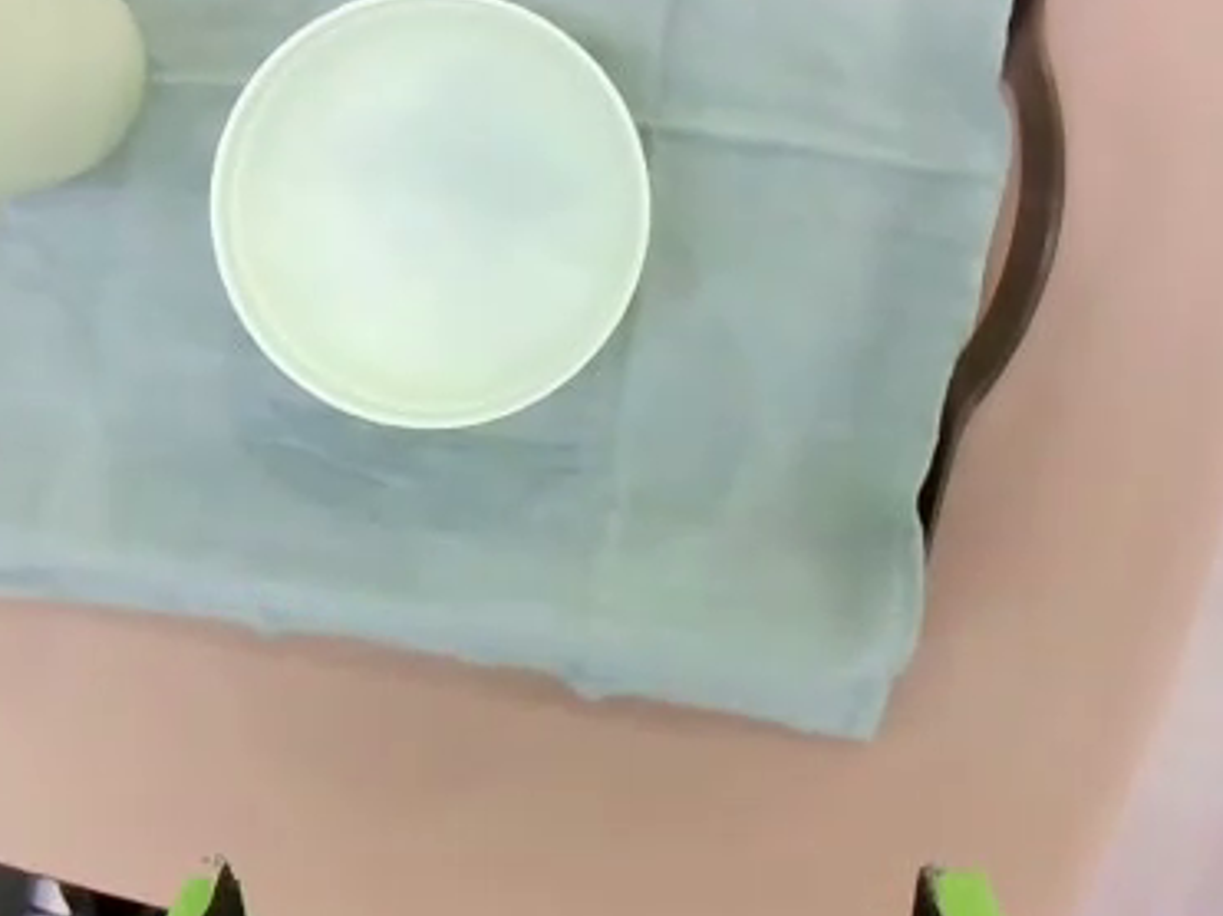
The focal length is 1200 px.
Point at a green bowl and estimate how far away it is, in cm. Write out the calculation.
Pixel: (430, 205)
Opposite edges: (236, 305), (628, 109)
Apparent size = sqrt((628 - 236)**2 + (305 - 109)**2) = 438 px
Actual size ~ 11.7 cm
Depth = focal length * actual size / apparent size = 1200 * 11.7 / 438 = 32.1 cm
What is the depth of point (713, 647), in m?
0.37
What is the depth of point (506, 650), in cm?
38.6
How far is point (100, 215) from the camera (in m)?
0.36
